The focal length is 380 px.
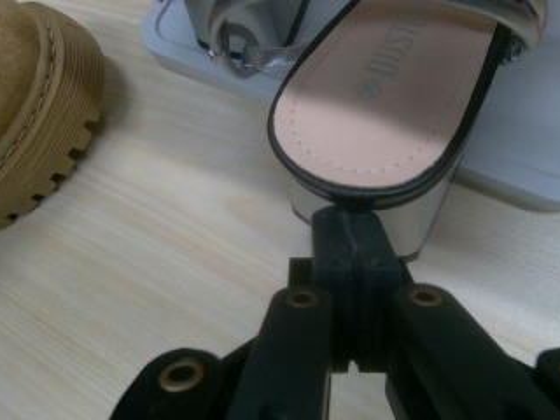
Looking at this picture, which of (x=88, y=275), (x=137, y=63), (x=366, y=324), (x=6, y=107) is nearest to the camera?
(x=366, y=324)

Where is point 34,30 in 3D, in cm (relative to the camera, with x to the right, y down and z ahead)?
(-11.2, -8.2, 18.1)

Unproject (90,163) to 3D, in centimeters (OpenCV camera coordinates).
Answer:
(-10.3, -2.5, 21.5)

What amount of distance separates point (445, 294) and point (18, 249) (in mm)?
225

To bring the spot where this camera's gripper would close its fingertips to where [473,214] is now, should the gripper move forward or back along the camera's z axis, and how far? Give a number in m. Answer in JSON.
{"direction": "forward", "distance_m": 0.040}

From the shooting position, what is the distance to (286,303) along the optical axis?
0.227ft

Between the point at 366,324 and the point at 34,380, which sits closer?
the point at 366,324

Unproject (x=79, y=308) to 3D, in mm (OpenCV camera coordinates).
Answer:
(-99, 49, 195)

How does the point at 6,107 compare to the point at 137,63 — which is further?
the point at 137,63

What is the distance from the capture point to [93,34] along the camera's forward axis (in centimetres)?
23.8

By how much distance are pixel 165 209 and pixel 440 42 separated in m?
0.143

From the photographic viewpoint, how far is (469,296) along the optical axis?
14.5 cm

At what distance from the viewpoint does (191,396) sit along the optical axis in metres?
0.053

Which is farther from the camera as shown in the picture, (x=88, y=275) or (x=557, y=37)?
(x=88, y=275)

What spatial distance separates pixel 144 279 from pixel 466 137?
157 mm

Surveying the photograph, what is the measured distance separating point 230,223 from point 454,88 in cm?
11.6

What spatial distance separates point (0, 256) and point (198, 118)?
0.132 meters

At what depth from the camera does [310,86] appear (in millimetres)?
113

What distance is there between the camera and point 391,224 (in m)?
0.105

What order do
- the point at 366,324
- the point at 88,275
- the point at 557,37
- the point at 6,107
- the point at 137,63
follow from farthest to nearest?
the point at 137,63 → the point at 88,275 → the point at 6,107 → the point at 557,37 → the point at 366,324

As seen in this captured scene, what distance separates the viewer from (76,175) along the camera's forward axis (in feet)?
0.707

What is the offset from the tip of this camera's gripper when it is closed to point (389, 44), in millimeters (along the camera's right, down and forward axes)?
(17, -58, 4)

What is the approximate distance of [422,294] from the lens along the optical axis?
71 mm

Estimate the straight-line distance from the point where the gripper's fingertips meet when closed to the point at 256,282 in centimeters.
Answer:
7.1

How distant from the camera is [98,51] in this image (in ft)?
0.670

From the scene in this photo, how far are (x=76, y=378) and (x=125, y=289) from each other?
4.7 centimetres

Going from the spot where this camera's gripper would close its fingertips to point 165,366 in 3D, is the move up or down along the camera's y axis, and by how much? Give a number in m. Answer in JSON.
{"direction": "down", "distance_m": 0.017}
